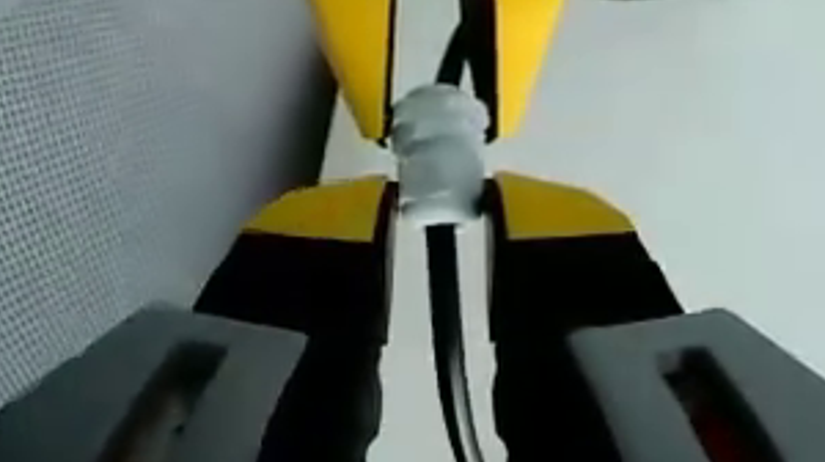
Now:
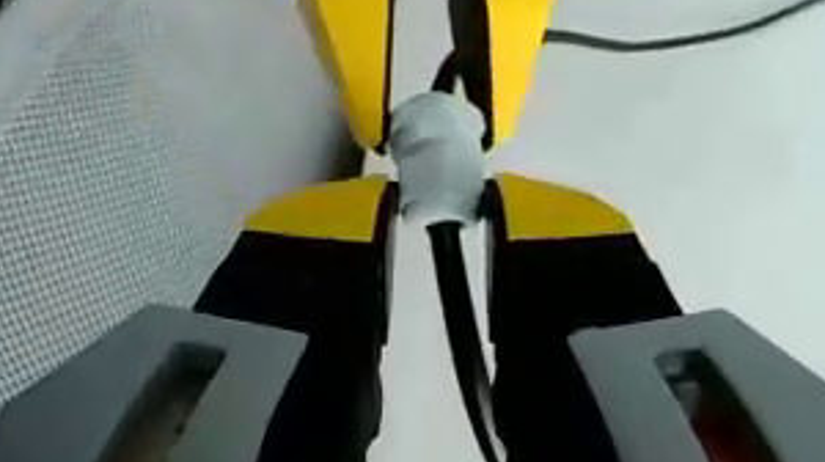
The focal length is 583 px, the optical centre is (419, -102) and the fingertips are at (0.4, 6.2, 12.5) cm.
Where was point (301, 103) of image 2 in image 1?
[280, 32]
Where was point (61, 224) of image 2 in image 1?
[35, 164]
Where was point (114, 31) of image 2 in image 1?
out of view
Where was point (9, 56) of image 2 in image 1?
out of view
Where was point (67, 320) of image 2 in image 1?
[43, 270]
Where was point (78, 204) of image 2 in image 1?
[55, 142]
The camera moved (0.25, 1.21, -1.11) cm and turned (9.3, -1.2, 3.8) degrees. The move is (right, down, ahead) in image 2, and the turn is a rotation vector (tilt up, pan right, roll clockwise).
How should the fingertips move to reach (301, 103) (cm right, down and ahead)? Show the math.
In image 1: (280, 32)
Lens distortion: too large to triangulate
Depth by eye ≈ 32.1 cm
Right of the camera ≈ -6.9 cm
Down from the camera ≈ 12.0 cm
Offset = (right, down, depth) − fingertips = (-6.9, 12.0, 32.1) − (0.4, 6.2, 12.5) = (-7.3, 5.8, 19.6) cm
If I closed now, would that point be between the fingertips? no
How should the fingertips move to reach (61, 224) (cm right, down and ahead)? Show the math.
In image 1: (35, 164)
Lens distortion: too large to triangulate
Depth by eye ≈ 17.5 cm
Right of the camera ≈ -14.4 cm
Down from the camera ≈ 13.2 cm
Offset = (right, down, depth) − fingertips = (-14.4, 13.2, 17.5) − (0.4, 6.2, 12.5) = (-14.8, 7.0, 5.0) cm
If I closed now, would that point be between the fingertips? no
